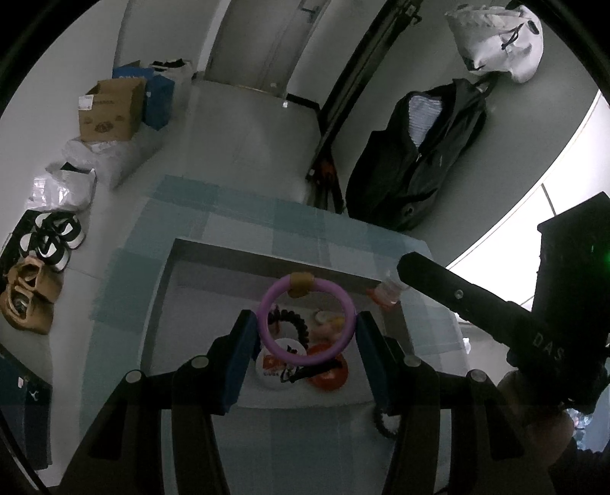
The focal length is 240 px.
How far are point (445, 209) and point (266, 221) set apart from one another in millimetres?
439

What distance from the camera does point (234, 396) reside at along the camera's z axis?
0.234 feet

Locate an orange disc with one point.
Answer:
[328, 375]

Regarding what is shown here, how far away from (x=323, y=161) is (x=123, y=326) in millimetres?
1181

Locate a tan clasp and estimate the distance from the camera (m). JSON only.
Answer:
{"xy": [300, 284], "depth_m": 0.118}

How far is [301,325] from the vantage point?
0.179 m

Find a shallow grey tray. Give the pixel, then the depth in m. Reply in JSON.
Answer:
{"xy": [214, 251], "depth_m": 0.148}

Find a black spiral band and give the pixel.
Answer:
(296,324)

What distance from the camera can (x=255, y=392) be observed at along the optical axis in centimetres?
15.2

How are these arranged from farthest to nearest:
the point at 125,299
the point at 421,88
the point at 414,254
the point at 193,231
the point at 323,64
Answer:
the point at 323,64
the point at 421,88
the point at 193,231
the point at 125,299
the point at 414,254

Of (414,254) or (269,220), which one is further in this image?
(269,220)

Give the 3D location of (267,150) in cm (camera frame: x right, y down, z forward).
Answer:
(-19.9, -59.5, 118.1)

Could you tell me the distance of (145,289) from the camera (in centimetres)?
16.0

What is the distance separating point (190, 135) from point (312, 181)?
70.2 cm

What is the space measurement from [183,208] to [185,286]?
0.098m

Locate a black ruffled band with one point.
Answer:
[387,419]

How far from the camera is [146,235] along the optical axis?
0.612 feet

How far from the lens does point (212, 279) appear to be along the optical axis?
6.72 inches

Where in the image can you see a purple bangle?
(267, 305)

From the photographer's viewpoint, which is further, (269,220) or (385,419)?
(269,220)

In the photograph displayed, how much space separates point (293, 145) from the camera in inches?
52.57

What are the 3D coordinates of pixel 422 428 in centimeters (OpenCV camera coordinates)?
(3.2, 4.5, 4.5)

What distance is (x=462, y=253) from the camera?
416 millimetres
